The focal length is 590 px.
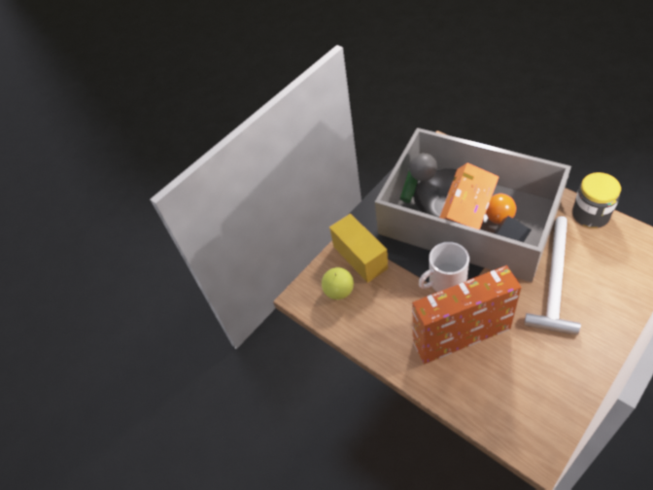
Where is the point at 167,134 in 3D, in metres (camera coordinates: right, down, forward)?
(-0.718, -0.500, 2.703)

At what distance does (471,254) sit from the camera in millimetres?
1322

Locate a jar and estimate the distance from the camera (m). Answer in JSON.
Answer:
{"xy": [596, 200], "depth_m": 1.292}

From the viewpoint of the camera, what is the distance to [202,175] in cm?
147.8

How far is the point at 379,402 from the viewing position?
182.4 centimetres

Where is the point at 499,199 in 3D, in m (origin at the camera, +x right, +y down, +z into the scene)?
(0.406, -0.106, 1.356)

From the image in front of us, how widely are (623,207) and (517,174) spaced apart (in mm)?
969

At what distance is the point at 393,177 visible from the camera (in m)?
1.38

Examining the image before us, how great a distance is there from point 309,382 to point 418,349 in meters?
0.75

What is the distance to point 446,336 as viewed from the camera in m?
1.16

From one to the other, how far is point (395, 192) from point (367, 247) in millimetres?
189

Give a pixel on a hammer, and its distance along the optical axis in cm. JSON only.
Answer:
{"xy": [555, 289], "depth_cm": 125.5}

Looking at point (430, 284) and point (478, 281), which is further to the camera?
point (430, 284)

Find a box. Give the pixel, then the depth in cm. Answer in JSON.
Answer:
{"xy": [464, 314], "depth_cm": 110.9}

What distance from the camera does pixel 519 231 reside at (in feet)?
4.23

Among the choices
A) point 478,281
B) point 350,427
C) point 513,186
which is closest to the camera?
point 478,281

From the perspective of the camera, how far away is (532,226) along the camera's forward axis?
1387mm

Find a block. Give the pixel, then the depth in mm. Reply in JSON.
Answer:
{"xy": [359, 248], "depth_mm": 1322}

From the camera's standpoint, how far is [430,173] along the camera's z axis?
137.7 cm

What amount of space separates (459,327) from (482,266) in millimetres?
248

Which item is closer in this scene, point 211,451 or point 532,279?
point 532,279
